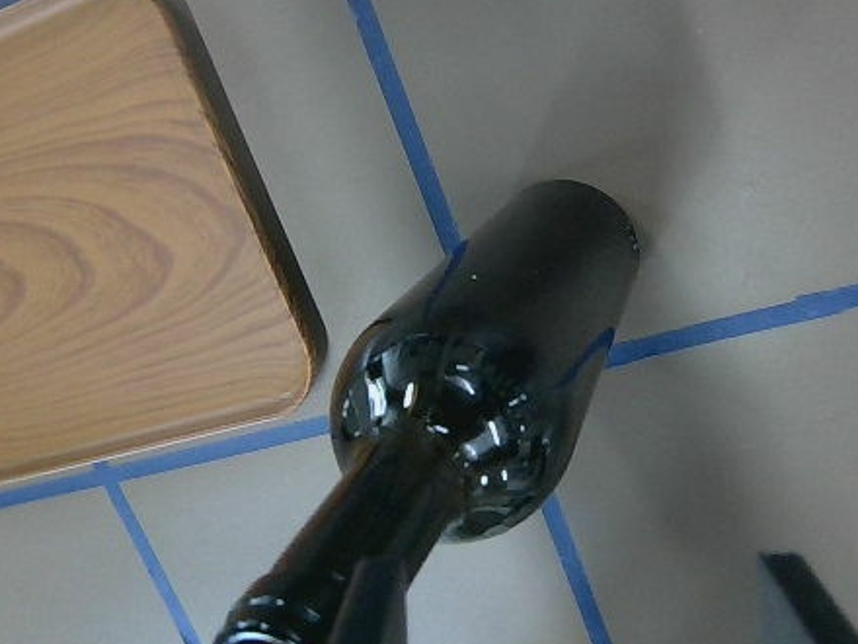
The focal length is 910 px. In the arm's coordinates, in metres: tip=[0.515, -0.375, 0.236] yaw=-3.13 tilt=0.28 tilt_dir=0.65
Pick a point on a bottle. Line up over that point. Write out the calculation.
Bottle: pixel (461, 393)
Going straight down, the gripper lands at: (668, 246)
Offset right in the picture: about -0.041 m
Offset up in the picture: about 0.006 m, after correcting for the viewing angle (in raw pixels, the point is below the landing spot)
Picture right, in the arm's axes = (cos(yaw), sin(yaw)) = (cos(-3.13), sin(-3.13)) = (-1.000, -0.012)
Picture up, in the arm's axes = (-sin(yaw), cos(yaw)) = (0.012, -1.000)
Move = offset right * picture right + offset up * picture up = -0.041 * (-1.000, -0.012) + 0.006 * (0.012, -1.000) = (0.041, -0.006) m
Goal = tip + move = (0.515, -0.375) + (0.041, -0.006) = (0.556, -0.381) m
Length of the move = sqrt(0.041^2 + (-0.006)^2) = 0.041 m
Lined up before moving (within 0.02 m)? 0.041 >= 0.02, so no
